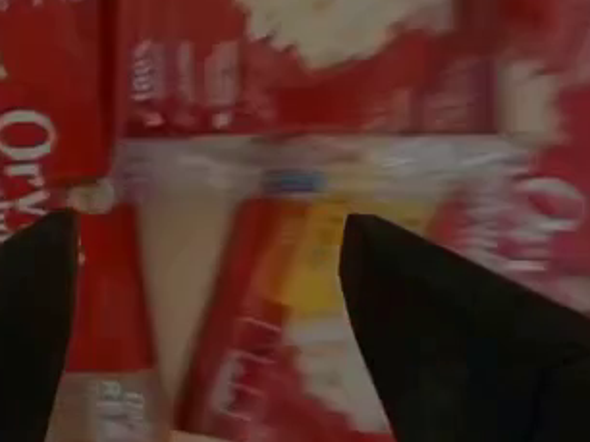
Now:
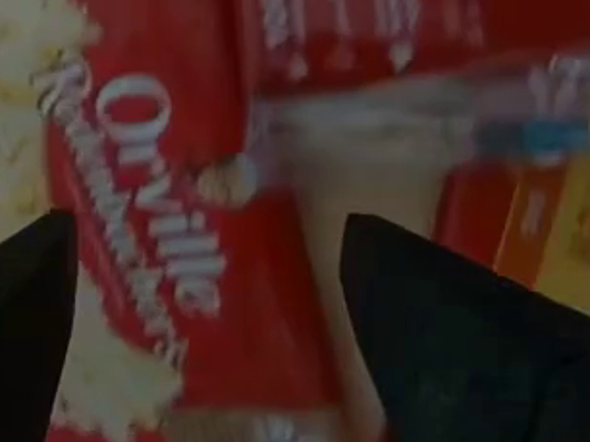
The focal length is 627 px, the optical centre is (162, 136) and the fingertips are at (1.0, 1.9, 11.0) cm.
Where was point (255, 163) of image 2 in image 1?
[114, 184]
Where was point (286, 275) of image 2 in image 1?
[127, 268]
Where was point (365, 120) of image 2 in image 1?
[194, 161]
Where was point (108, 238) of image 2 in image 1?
out of view
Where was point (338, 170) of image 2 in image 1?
[170, 195]
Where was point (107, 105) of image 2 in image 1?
[1, 129]
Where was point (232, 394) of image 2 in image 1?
[75, 361]
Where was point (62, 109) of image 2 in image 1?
out of view
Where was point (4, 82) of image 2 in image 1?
out of view
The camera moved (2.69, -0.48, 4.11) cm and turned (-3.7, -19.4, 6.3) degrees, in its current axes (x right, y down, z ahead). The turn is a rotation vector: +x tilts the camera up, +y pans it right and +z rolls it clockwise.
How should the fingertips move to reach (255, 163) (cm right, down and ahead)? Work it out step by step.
In image 1: (114, 184)
Lens distortion: small
Corrected for the turn = (114, 184) rotated by (3.7, 19.4, -6.3) degrees = (333, 137)
Disparity in x = 333 - 255 = 78 px
Pixels from centre = 333 - 162 = 171 px
Depth = (focal length * move right - pixels from centre * move ahead) / disparity = (627 * 2.69 - 171 * 4.11) / 78 = (1686.63 - 702.81) / 78 = 983.82 / 78 = 12.6 cm
Right of the camera = (x - centre x) * depth / focal length = (255 - 162) * 12.6 / 627 = 1.9 cm
Down from the camera = (y - centre y) * depth / focal length = (163 - 136) * 12.6 / 627 = 0.5 cm
From the fingertips = (right, down, depth) - fingertips = (1.9, 0.5, 12.6) - (1.0, 1.9, 11.0) = (0.9, -1.4, 1.6) cm
Between the fingers? no
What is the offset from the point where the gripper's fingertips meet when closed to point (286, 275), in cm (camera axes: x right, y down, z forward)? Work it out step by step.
In image 1: (127, 268)
Lens distortion: small
Corrected for the turn = (127, 268) rotated by (3.7, 19.4, -6.3) degrees = (356, 222)
Disparity in x = 356 - 286 = 70 px
Pixels from centre = 356 - 162 = 194 px
Depth = (focal length * move right - pixels from centre * move ahead) / disparity = (627 * 2.69 - 194 * 4.11) / 70 = (1686.63 - 797.34) / 70 = 889.29 / 70 = 12.7 cm
Right of the camera = (x - centre x) * depth / focal length = (286 - 162) * 12.7 / 627 = 2.5 cm
Down from the camera = (y - centre y) * depth / focal length = (275 - 136) * 12.7 / 627 = 2.8 cm
From the fingertips = (right, down, depth) - fingertips = (2.5, 2.8, 12.7) - (1.0, 1.9, 11.0) = (1.5, 0.9, 1.7) cm
Between the fingers? maybe
